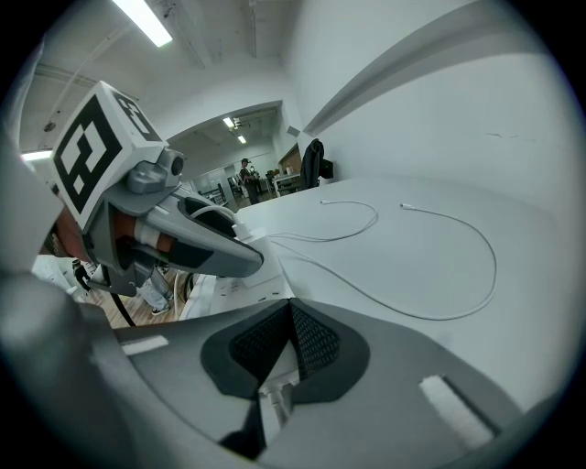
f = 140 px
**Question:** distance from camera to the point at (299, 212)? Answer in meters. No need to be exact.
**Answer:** approximately 0.44 meters

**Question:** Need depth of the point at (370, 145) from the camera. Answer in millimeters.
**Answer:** approximately 987 millimeters

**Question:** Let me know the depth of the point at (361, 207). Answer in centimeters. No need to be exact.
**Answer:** approximately 36 centimeters

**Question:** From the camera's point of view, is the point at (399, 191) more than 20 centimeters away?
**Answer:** yes

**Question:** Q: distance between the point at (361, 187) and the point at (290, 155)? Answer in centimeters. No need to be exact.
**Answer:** approximately 400 centimeters

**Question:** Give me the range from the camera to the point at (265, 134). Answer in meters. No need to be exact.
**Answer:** approximately 4.27 meters

